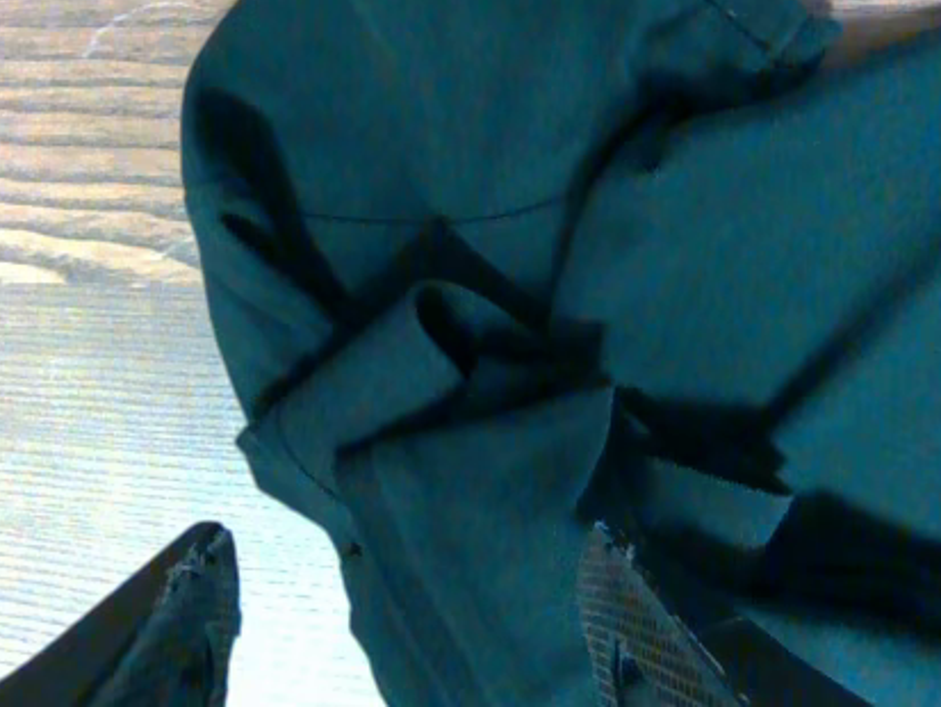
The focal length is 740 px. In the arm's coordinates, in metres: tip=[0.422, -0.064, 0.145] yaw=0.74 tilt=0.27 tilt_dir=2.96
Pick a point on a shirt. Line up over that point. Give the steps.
Shirt: pixel (452, 343)
Where the gripper would land: (481, 303)
Error right in the image ≈ -0.009 m
Error up in the image ≈ -0.012 m
Image right, in the arm's axes = (cos(yaw), sin(yaw)) = (cos(0.74), sin(0.74)) = (0.738, 0.674)
Image up, in the arm's axes = (-sin(yaw), cos(yaw)) = (-0.674, 0.738)
Move = error right · image right + error up · image up = -0.009 · (0.738, 0.674) + (-0.012) · (-0.674, 0.738) = (0.001, -0.015) m
Goal = tip + move = (0.422, -0.064) + (0.001, -0.015) = (0.423, -0.079) m
Length of the move = √(0.001² + (-0.015)²) = 0.015 m
Lined up already (within 0.02 m)? 0.015 < 0.02, so yes
